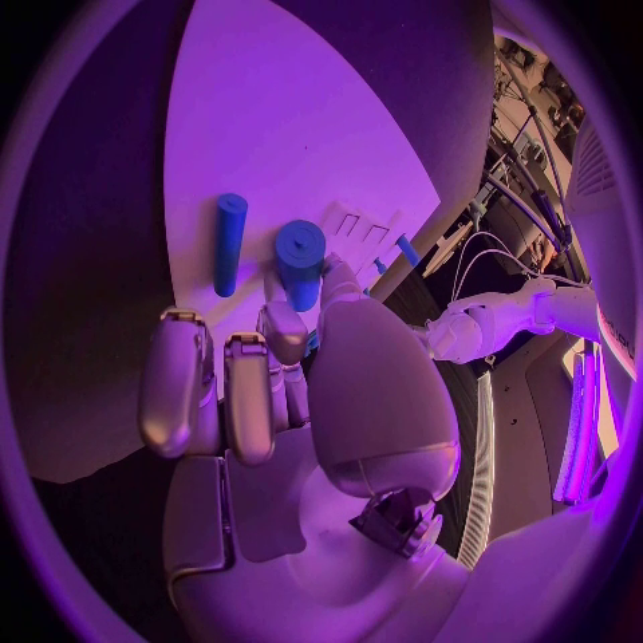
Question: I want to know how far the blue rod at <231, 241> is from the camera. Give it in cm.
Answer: Roughly 7.6 cm.

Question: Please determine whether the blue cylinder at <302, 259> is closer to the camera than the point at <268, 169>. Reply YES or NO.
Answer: NO.

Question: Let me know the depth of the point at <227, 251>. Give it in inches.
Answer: Its depth is about 3.1 in.

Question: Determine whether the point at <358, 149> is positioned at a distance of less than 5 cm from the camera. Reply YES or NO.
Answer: NO.

